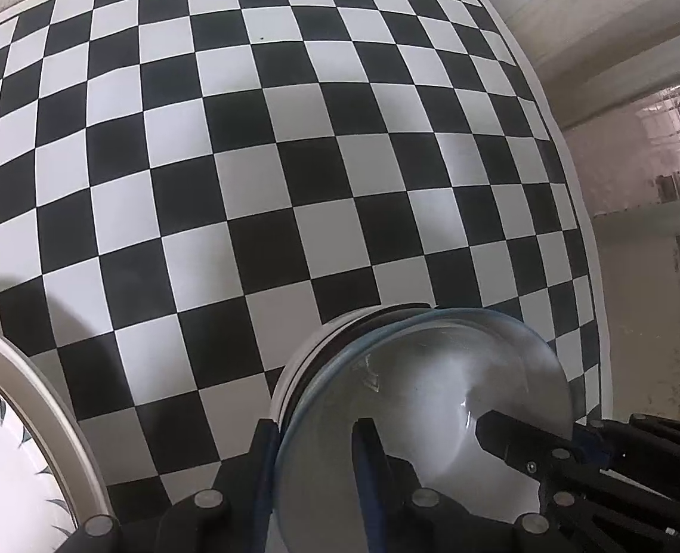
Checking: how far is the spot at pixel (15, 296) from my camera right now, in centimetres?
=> About 14.6 centimetres.
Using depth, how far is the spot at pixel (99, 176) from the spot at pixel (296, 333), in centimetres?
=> About 14.6 centimetres.
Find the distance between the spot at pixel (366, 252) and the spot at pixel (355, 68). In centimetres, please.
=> About 13.3 centimetres.
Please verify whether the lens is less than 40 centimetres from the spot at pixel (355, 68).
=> Yes.
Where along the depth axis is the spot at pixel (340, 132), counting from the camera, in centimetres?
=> About 21.6 centimetres.
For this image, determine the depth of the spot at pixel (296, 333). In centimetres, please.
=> About 19.4 centimetres.
